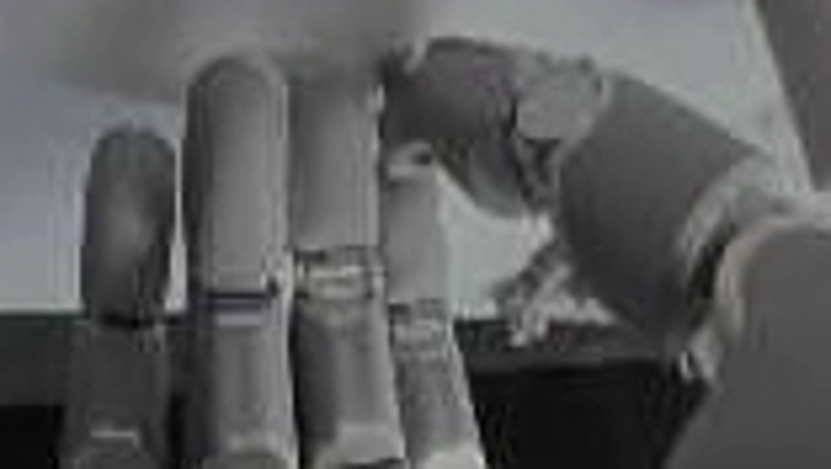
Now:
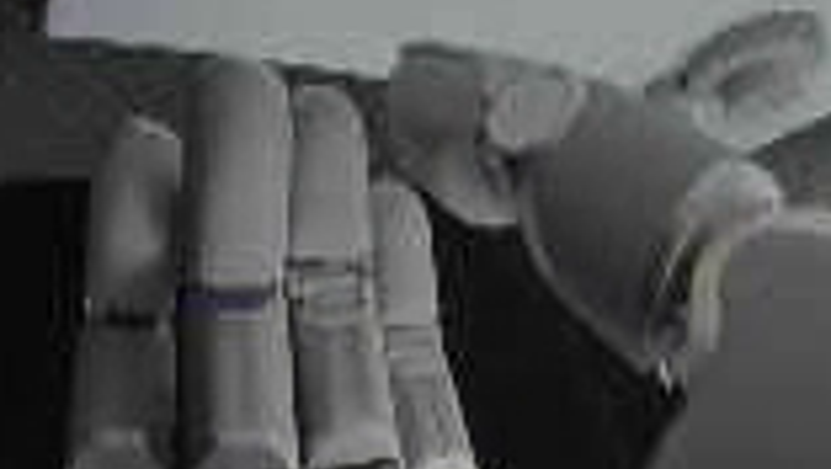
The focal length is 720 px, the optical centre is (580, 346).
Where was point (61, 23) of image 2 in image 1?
out of view
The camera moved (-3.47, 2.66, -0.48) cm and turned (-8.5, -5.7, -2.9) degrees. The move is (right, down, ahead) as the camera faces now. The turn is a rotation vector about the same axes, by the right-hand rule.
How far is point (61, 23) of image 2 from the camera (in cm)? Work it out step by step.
Same point in image 1: out of view, so can't triangulate
Depth ≈ 15.1 cm
